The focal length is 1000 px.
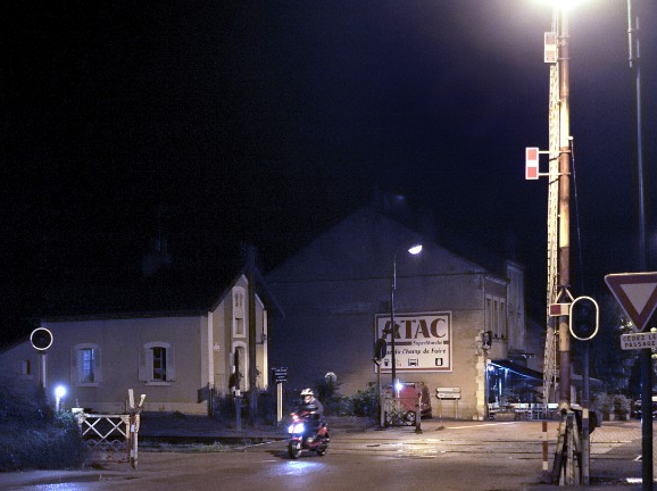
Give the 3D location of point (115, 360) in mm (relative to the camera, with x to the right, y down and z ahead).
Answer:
(-9116, 4936, 42713)

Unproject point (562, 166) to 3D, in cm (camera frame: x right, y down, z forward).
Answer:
(408, -138, 1742)

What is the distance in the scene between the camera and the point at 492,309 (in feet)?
159

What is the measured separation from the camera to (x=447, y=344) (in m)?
47.1

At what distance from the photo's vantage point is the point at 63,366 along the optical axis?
43.6m

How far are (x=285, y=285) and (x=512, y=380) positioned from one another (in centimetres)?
1305

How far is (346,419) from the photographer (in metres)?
37.3

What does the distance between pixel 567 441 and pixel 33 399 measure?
12.1 m

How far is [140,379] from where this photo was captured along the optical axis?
4167 cm

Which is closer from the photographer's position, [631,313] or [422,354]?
[631,313]

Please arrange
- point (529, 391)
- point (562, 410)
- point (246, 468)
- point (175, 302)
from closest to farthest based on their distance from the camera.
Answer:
point (562, 410)
point (246, 468)
point (175, 302)
point (529, 391)

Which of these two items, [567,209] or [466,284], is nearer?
[567,209]

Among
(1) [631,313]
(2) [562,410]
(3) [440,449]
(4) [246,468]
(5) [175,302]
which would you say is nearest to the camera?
(1) [631,313]

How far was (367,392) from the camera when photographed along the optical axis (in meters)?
42.7

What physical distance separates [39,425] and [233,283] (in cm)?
2164

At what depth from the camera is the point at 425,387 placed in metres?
43.4

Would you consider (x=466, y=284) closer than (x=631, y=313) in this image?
No

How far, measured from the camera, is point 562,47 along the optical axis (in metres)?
17.5

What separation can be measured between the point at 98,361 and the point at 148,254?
18.8 ft

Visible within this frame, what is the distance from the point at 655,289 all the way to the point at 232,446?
1711 cm

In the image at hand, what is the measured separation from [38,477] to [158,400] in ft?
78.0

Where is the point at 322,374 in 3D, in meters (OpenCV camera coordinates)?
(-0.31, 6.45, 49.86)

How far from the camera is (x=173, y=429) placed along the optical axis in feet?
116
